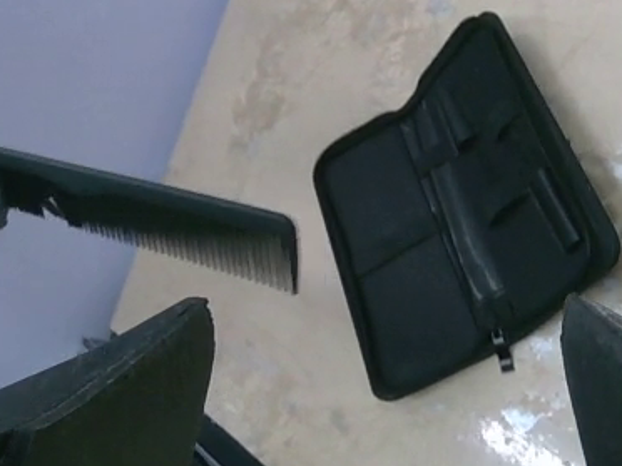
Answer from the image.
farther from camera: the case seen at x=462, y=204 than the held comb seen at x=163, y=219? Yes
Work out how far the point at x=463, y=281 is from the camera's viewpoint. Tell me briefly. Roughly 451 millimeters.
Between the point at x=54, y=396 and the point at x=340, y=20, which is further from where the shot was taken? Answer in a sentence. The point at x=340, y=20 is the more distant one.
Is the point at x=348, y=112 or is the point at x=37, y=29 the farther one from the camera? Answer in a sentence. The point at x=37, y=29 is further away.
Give me the depth of the point at x=270, y=109. Answer in a sentence. Its depth is about 690 millimeters.
i need the depth for the point at x=74, y=77
Tell me briefly. Estimated at 759 millimeters.
